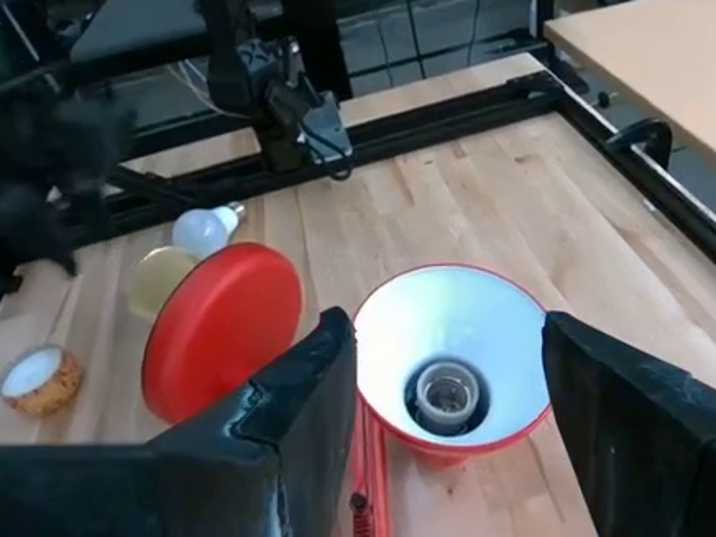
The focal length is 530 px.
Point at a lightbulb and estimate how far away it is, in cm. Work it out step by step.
Position in the image: (209, 227)
Opposite edges: (174, 237), (235, 229)
Apparent span = sqrt((235 - 174)^2 + (237 - 229)^2) = 62 px
Real span: about 6.8 cm
Depth = focal length * real span / apparent span = 530 * 6.8 / 62 = 58.1 cm
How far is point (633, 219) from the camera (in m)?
0.543
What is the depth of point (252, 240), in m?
0.618
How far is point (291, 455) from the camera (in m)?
0.062
